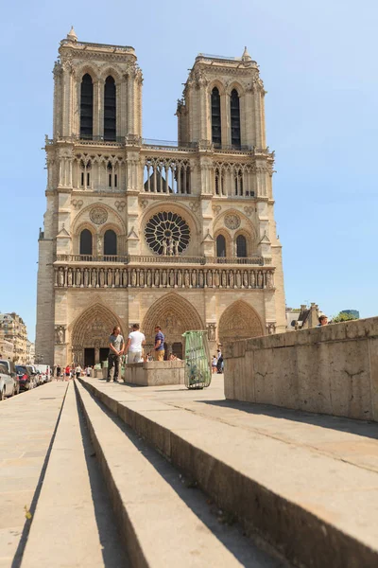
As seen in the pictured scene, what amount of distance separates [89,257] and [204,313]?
26.5 feet

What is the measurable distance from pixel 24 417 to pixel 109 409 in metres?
2.16

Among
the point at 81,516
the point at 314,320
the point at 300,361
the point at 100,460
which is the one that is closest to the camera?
the point at 81,516

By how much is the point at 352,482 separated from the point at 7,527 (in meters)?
1.74

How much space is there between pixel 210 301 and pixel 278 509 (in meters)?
29.1

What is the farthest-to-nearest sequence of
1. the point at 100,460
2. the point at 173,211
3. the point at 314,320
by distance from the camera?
the point at 173,211 → the point at 314,320 → the point at 100,460

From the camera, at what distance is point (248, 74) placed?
34.1 meters

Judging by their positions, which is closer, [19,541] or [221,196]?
[19,541]

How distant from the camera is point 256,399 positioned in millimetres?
4762

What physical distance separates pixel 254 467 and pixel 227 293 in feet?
96.7

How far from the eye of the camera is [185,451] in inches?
89.1

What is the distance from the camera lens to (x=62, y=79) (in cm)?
3102

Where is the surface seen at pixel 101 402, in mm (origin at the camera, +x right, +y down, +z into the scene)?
(-1372, 1861, 7473)

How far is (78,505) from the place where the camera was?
7.46 ft

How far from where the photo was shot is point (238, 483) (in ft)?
5.21

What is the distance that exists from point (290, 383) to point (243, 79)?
3391 centimetres

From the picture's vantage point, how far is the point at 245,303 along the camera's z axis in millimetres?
31172

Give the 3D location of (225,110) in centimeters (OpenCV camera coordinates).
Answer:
(257, -1224, 3362)

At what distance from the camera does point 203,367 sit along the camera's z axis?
7641mm

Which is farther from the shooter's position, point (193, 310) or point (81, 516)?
point (193, 310)

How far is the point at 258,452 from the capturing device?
1919 millimetres

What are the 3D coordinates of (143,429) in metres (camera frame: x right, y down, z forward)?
(-0.34, 1.06, 3.49)

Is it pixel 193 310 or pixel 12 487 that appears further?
pixel 193 310
